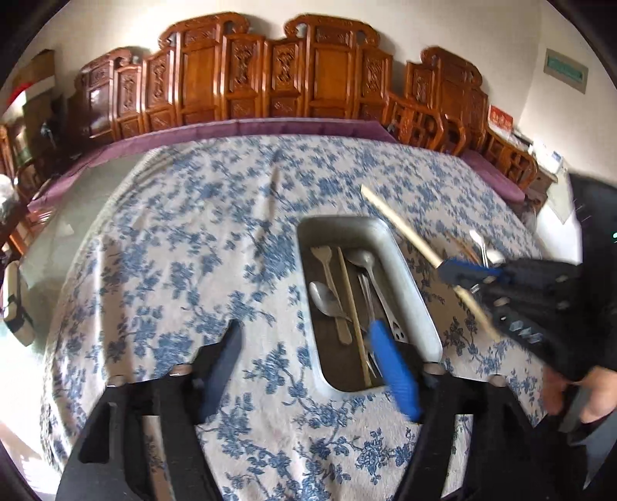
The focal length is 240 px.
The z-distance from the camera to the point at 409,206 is 43 cm.
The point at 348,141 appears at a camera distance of 62 cm.
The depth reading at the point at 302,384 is 21 cm.
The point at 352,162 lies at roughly 53 cm from the camera.
